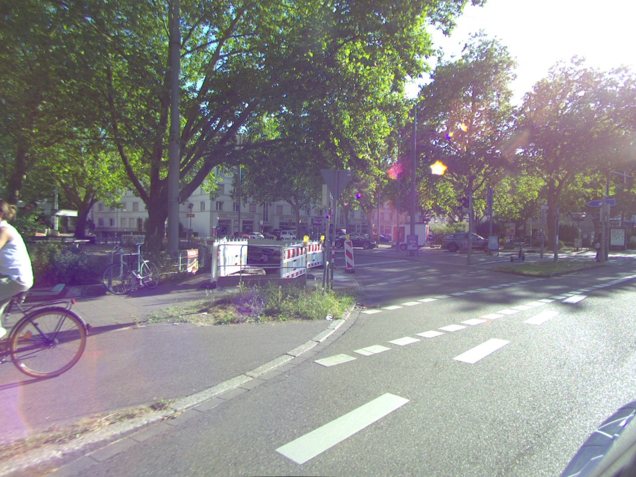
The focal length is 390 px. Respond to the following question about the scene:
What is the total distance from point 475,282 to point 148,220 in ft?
49.8

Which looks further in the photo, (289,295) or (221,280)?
(221,280)

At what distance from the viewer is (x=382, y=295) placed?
977 cm

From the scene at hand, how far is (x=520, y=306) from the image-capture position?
27.7 feet

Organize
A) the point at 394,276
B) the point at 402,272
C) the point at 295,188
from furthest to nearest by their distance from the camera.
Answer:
1. the point at 295,188
2. the point at 402,272
3. the point at 394,276

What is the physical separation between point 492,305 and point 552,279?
20.1ft

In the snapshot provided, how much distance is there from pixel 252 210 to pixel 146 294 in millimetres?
67506

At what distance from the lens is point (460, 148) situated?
156 ft

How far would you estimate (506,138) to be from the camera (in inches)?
1603

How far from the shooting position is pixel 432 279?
12.9 metres

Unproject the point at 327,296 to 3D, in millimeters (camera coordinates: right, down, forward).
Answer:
(185, 1146, 8186)

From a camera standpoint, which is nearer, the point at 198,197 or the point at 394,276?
the point at 394,276

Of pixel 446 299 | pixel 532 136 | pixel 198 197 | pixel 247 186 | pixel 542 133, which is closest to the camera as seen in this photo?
pixel 446 299

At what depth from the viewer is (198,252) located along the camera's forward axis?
13.6m

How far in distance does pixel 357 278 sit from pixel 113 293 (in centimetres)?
755

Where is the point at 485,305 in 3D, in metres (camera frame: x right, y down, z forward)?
(3.46, 1.34, 8.51)

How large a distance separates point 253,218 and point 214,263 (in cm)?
6537

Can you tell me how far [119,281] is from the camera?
876 centimetres

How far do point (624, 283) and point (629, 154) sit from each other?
26.8 m

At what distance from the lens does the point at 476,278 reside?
13.2 metres

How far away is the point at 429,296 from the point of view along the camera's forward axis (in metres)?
9.64

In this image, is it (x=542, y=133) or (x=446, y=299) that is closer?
(x=446, y=299)

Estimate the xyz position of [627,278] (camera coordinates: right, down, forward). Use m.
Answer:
(10.28, 1.28, 13.96)
